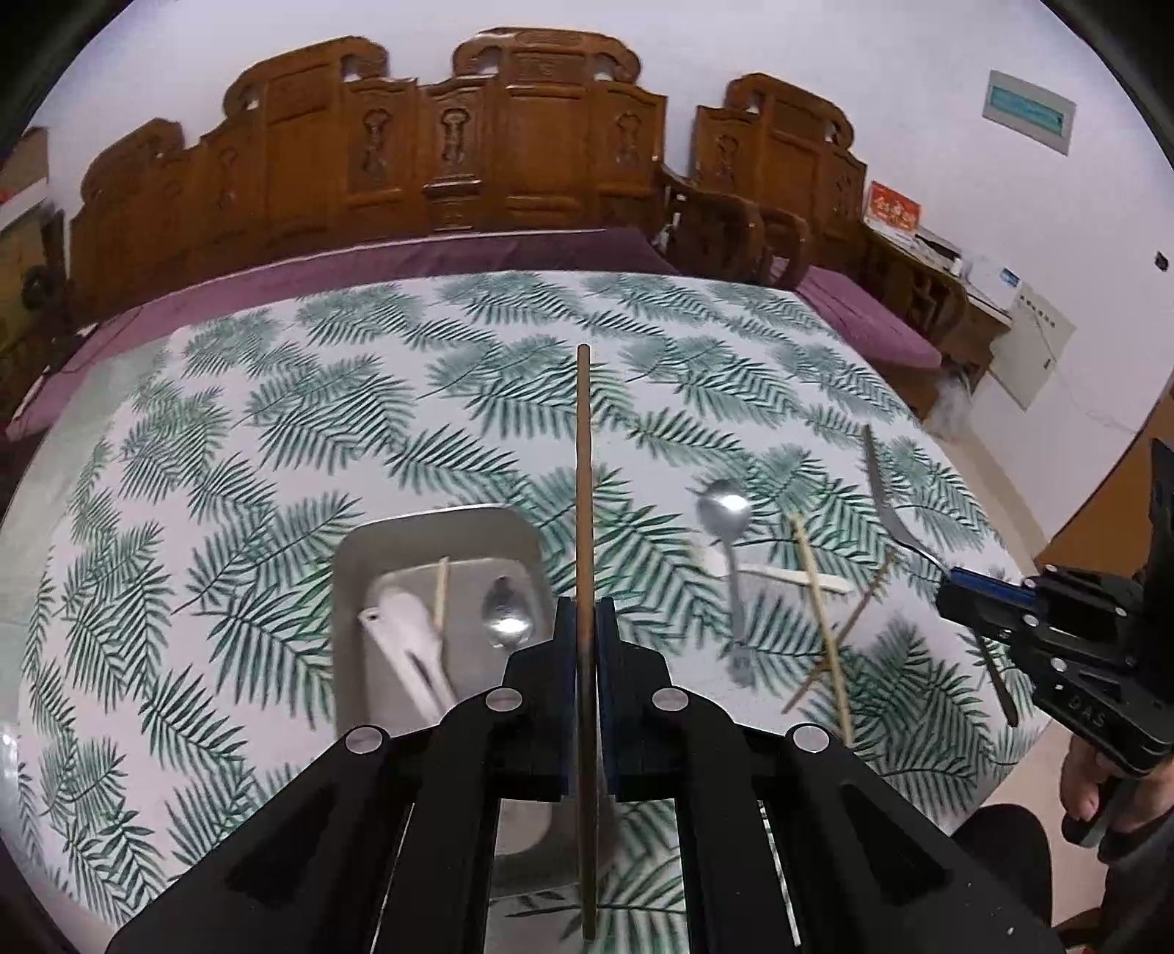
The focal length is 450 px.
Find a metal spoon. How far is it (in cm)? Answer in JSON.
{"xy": [507, 617], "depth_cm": 25.3}
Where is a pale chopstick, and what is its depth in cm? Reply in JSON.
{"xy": [797, 521], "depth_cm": 35.6}
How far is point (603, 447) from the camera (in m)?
0.385
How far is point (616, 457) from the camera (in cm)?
37.8
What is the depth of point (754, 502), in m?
0.365
